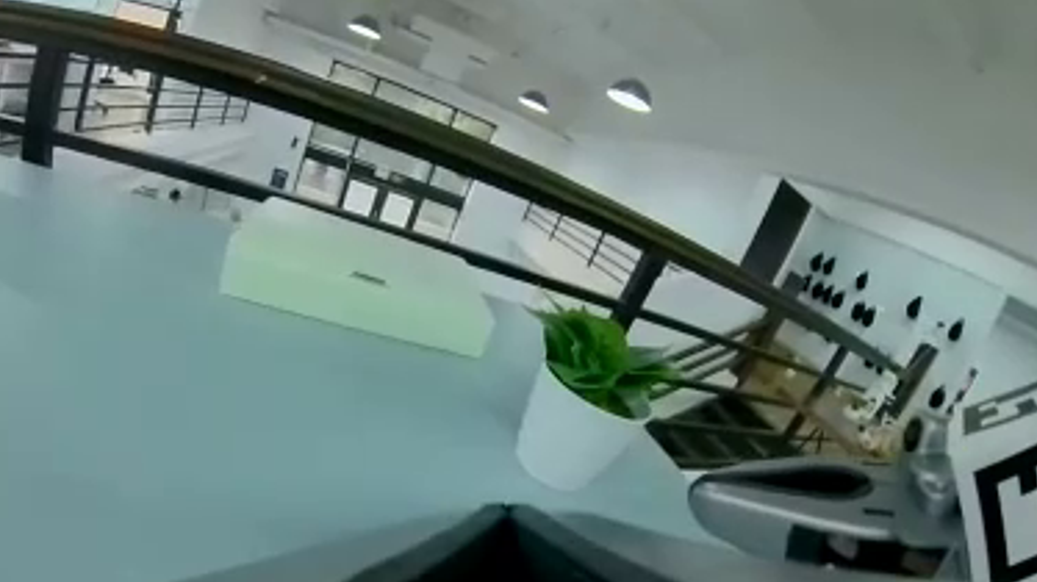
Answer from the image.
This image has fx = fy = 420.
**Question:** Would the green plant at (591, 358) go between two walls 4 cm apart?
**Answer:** no

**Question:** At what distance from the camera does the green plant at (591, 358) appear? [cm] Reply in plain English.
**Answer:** I'd say 33.7 cm.

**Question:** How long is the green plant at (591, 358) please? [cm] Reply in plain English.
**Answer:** About 10.7 cm.

